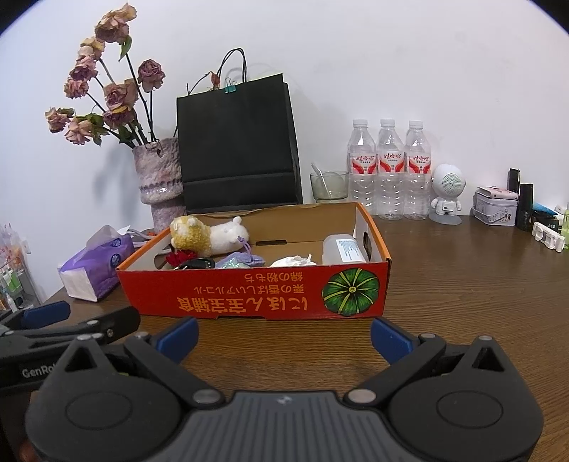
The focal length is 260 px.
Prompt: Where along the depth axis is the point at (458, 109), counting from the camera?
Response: 45.4 centimeters

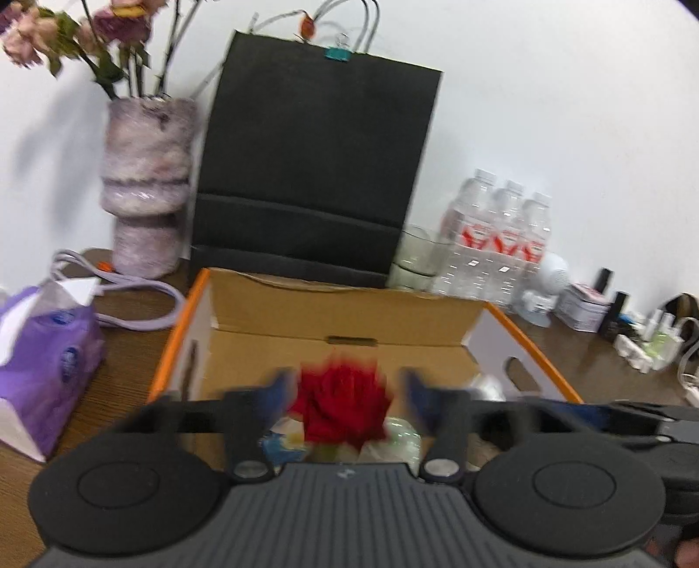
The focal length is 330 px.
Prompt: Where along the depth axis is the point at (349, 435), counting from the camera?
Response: 12.6 centimeters

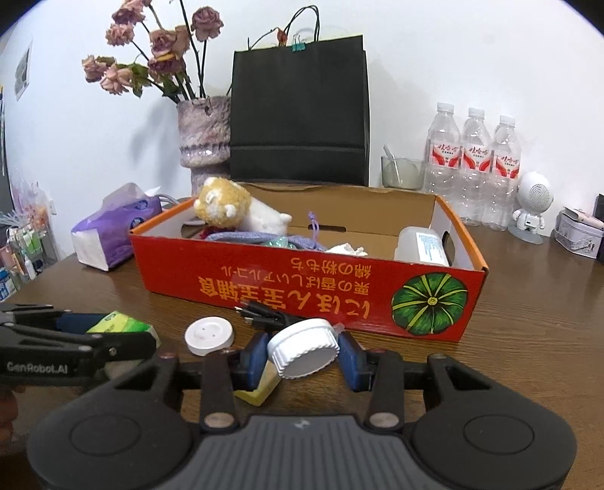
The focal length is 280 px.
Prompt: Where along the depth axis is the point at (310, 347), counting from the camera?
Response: 16.6 centimeters

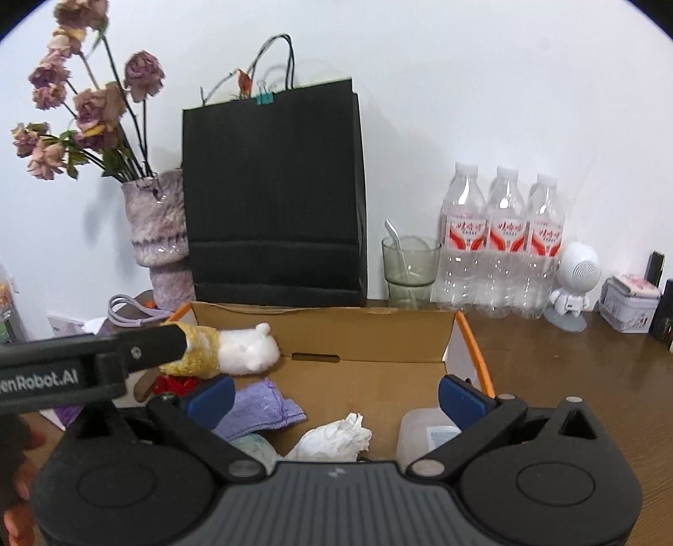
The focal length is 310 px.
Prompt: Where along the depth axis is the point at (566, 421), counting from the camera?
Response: 6.8 centimeters

